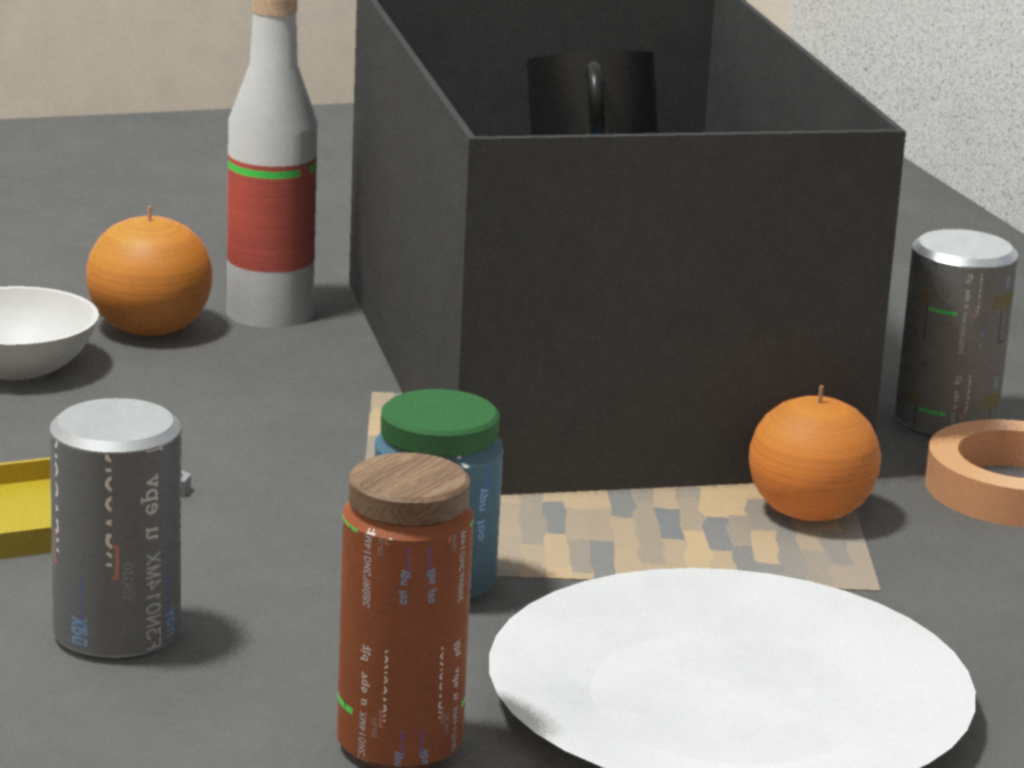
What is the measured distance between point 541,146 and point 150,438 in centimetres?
31.1

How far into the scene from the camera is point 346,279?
6.469 feet

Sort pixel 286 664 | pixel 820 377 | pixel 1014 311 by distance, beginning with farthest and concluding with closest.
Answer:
1. pixel 1014 311
2. pixel 820 377
3. pixel 286 664

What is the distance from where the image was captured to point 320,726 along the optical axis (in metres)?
1.35

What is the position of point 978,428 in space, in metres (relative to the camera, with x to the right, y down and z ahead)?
(0.289, 0.028, 1.696)

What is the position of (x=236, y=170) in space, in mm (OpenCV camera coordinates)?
(-185, -143, 1841)

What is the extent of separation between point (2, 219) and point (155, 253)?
0.30 metres

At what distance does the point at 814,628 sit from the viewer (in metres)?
1.46

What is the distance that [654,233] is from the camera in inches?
62.33

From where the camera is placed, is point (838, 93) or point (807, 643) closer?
point (807, 643)

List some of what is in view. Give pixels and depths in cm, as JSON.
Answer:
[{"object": "jar", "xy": [404, 610], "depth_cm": 127.7}, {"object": "plate", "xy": [729, 674], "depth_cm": 141.6}]

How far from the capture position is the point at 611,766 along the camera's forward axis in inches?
50.91

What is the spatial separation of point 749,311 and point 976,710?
1.034ft

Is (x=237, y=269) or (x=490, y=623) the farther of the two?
(x=237, y=269)

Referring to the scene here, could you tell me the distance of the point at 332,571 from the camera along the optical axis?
1518 mm

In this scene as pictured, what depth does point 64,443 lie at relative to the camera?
1367 millimetres

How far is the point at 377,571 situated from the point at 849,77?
1.25 meters

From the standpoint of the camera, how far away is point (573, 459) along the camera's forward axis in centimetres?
162.5
